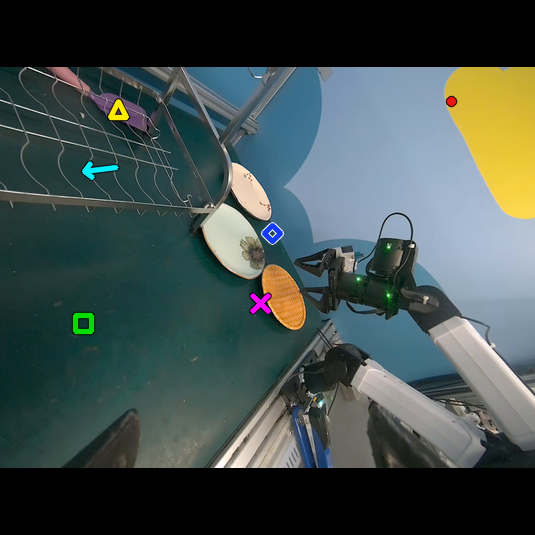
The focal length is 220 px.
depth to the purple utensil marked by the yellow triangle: 435 millimetres
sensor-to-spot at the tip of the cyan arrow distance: 339 millimetres
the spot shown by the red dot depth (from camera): 602 millimetres
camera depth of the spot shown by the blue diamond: 766 millimetres
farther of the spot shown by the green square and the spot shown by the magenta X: the spot shown by the magenta X
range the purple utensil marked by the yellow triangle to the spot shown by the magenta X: 459 millimetres
